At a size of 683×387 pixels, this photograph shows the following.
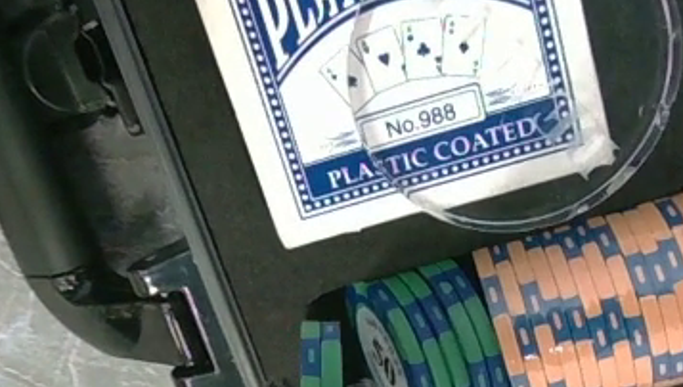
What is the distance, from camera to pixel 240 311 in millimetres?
175

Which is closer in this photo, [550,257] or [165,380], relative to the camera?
[550,257]

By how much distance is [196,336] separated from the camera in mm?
185

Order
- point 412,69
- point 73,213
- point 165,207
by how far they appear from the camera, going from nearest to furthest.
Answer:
1. point 412,69
2. point 73,213
3. point 165,207

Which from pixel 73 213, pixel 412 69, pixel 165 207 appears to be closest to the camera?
pixel 412 69

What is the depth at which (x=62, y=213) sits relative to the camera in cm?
20.4

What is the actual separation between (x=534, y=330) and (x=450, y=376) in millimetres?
19

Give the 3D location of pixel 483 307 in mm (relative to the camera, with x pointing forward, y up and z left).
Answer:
(162, -23, -28)

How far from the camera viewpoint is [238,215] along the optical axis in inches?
6.66

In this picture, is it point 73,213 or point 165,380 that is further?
point 165,380

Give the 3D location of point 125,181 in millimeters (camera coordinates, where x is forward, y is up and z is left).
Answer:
(225, 3, 58)

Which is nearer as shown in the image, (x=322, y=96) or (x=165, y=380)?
(x=322, y=96)

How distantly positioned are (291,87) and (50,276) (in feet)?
0.297

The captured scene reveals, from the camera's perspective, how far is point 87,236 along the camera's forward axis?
206 mm

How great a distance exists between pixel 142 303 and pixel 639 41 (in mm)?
118

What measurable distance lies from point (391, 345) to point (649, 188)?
60 millimetres

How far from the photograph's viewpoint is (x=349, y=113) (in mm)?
158

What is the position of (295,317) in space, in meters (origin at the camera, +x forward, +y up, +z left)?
(0.175, -0.026, 0.010)

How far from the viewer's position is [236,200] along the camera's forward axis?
16.9cm

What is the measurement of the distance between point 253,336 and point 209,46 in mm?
60

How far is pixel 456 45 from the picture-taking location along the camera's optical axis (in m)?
0.152

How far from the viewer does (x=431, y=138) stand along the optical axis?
15.6cm

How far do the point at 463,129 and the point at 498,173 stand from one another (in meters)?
0.011
